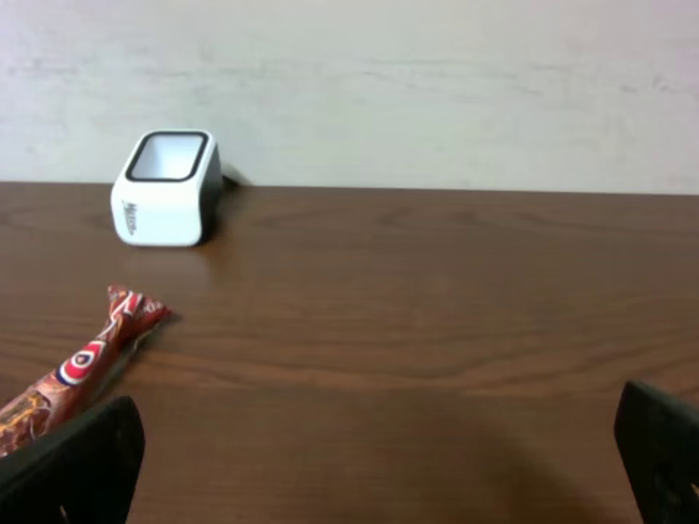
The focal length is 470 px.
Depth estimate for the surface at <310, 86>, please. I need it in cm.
Somewhere near 55 cm.
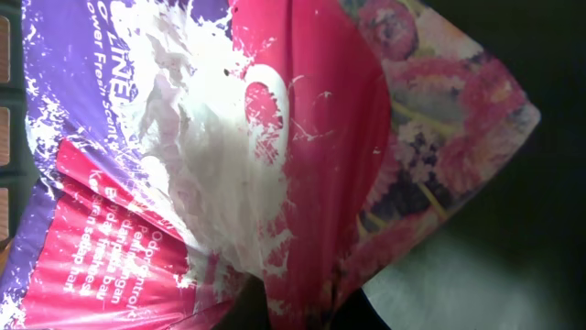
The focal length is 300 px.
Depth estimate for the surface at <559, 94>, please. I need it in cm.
Somewhere near 9 cm.
